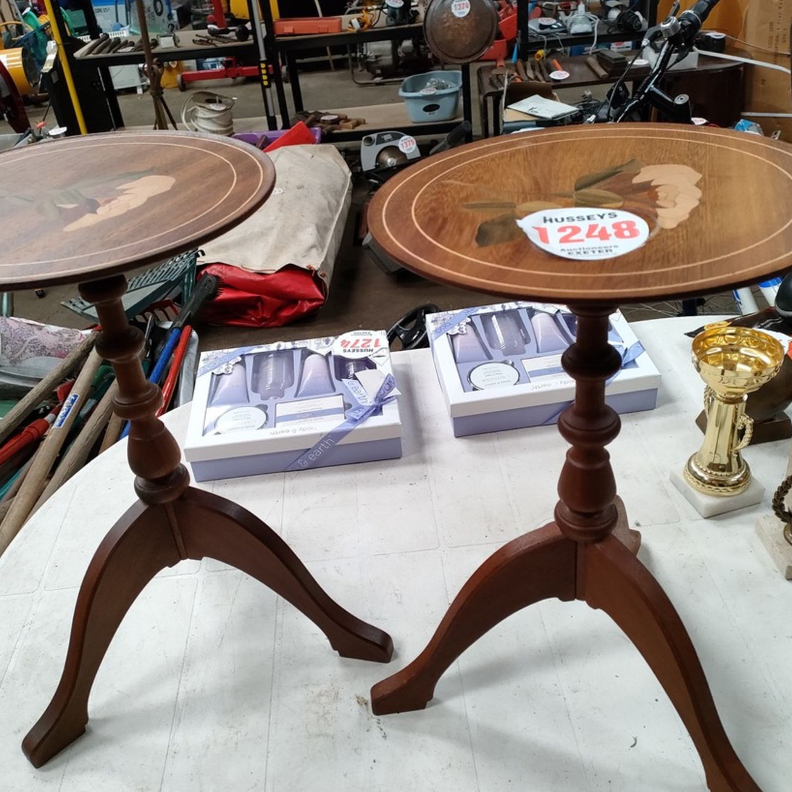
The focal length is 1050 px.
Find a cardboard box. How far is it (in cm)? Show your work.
Position in the image: (523, 366)
Edge pixels: (435, 362), (658, 373)
Apparent span = sqrt((658 - 435)^2 + (373 - 362)^2) = 223 px
True span: about 27.9 cm
Depth = focal length * true span / apparent span = 1050 * 27.9 / 223 = 131.4 cm
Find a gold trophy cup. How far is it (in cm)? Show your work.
Position in the image: (726, 402)
Edge pixels: (714, 494), (740, 327)
Apparent span = sqrt((740 - 714)^2 + (494 - 327)^2) = 169 px
True span: about 17.9 cm
Depth = focal length * true span / apparent span = 1050 * 17.9 / 169 = 111.2 cm
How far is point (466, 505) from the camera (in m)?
1.22
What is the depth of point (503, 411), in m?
1.29
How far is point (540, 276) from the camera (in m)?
0.78
